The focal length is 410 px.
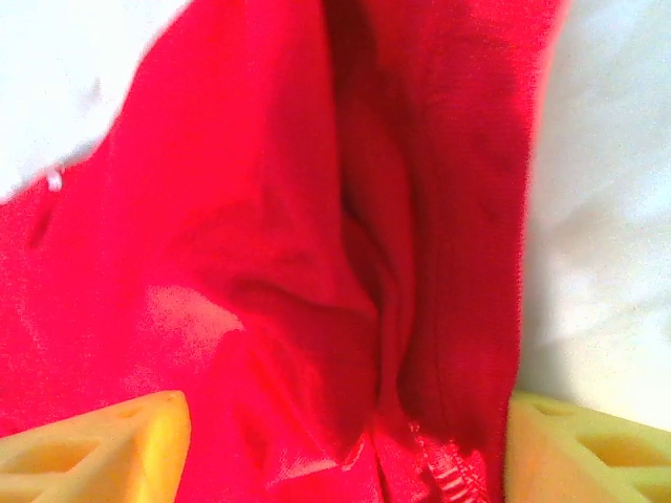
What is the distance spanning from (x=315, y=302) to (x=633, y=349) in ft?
0.22

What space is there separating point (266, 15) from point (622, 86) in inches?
2.89

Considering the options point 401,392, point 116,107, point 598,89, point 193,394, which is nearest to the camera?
point 598,89

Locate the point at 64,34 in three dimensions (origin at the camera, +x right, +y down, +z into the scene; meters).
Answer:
(-0.106, -0.087, 0.160)

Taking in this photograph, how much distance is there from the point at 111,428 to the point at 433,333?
2.61 inches

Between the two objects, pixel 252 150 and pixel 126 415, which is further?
pixel 252 150

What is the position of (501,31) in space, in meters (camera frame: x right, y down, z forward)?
(0.032, -0.044, 0.080)

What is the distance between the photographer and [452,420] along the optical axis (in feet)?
0.30

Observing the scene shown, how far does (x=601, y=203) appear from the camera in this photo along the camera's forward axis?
0.08m

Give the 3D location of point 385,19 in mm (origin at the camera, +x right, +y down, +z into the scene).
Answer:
(11, -52, 90)

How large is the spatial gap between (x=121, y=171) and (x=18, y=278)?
0.08m

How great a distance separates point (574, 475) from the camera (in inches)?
2.44

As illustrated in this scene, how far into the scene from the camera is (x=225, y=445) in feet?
0.40

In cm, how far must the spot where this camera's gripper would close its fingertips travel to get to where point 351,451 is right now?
1.5

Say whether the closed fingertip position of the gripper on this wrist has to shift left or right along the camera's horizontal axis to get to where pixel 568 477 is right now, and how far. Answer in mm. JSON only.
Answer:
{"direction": "right", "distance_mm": 36}

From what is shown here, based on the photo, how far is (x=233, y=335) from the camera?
11.9 centimetres

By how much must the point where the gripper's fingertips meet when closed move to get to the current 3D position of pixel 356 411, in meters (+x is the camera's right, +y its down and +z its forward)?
(0.004, 0.002, 0.005)

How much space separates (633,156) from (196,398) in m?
0.13

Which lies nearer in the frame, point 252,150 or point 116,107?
point 252,150

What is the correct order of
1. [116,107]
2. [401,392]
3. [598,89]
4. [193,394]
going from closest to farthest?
[598,89] → [401,392] → [193,394] → [116,107]

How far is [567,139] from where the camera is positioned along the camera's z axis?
0.08 m

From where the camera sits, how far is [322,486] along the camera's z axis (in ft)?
0.36

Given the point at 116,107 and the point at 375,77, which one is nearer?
the point at 375,77

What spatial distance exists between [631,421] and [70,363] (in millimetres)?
178

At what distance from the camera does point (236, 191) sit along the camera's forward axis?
0.365 ft

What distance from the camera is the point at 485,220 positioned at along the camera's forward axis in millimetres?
87

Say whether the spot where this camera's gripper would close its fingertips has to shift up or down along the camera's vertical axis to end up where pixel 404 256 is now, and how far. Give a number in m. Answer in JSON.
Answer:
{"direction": "up", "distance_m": 0.035}
